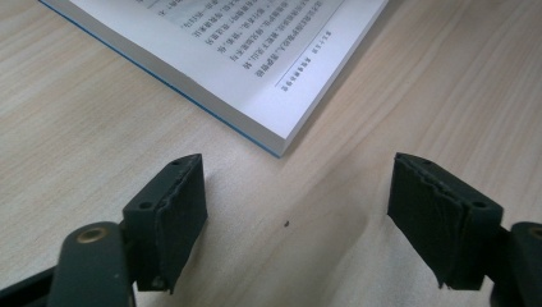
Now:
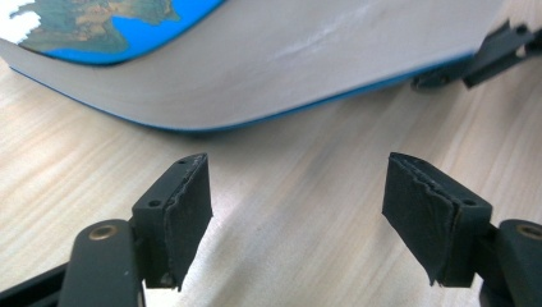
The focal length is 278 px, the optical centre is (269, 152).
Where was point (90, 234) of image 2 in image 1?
on the gripper
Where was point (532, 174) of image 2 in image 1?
[511, 69]
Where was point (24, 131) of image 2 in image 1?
out of view
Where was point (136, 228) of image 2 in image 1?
on the gripper
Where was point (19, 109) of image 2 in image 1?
out of view
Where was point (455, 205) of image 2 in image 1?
on the gripper
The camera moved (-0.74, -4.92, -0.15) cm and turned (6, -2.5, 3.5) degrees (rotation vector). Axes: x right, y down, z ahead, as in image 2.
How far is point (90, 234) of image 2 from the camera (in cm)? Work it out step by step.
Match in image 1: it moves with the camera, so can't triangulate
Depth ≈ 6.0 cm
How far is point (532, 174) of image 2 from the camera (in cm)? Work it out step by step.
Match in image 1: (511, 69)
Lens distortion: small
Without the rotation = (511, 69) rotated by (-6, 2.5, -3.5) degrees = (521, 82)
Parallax in y = 82 - 174 = -92 px
Pixels from centre = 82 - 152 = -70 px
Depth = (focal length × move down - pixels from centre × move ahead) / parallax = (278 × (-4.92) - (-70) × (-0.15)) / (-92) = (-1367.76 - 10.5) / (-92) = -1378.26 / (-92) = 15.0 cm
